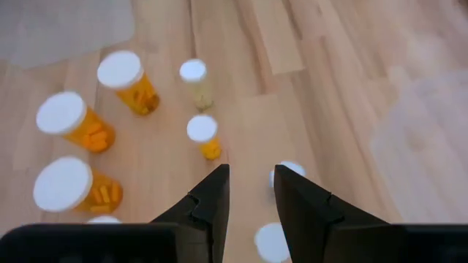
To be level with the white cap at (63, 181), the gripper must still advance 7.3 cm.
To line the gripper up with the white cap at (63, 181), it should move 15.1 cm left and 5.1 cm down.
